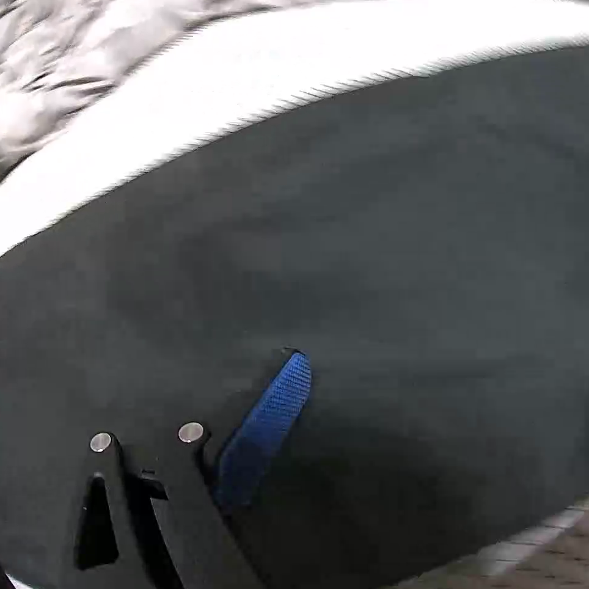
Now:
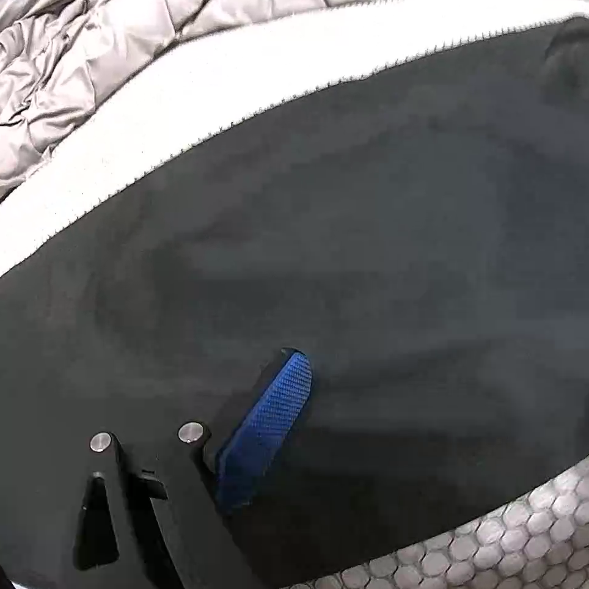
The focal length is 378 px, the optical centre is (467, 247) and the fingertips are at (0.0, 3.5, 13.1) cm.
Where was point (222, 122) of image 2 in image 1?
[267, 107]
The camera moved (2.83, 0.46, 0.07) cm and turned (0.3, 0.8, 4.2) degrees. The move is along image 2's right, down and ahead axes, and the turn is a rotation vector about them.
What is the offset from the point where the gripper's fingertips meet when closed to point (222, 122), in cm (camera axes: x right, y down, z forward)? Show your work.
In image 1: (267, 107)
Lens distortion: too large to triangulate
Depth: about 24.7 cm
Right of the camera: about -19.9 cm
Down from the camera: about -10.1 cm
Offset = (right, down, depth) - fingertips = (-19.9, -10.1, 24.7) - (0.0, 3.5, 13.1) = (-19.9, -13.6, 11.6) cm
Between the fingers? no
